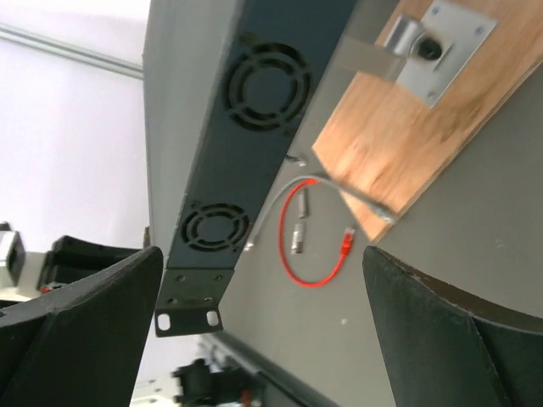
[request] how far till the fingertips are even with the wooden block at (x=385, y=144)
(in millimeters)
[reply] 269
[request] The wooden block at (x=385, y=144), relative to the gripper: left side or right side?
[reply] right
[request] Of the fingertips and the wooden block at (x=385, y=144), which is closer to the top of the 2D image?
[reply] the wooden block at (x=385, y=144)
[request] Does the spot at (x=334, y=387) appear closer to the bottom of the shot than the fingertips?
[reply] yes
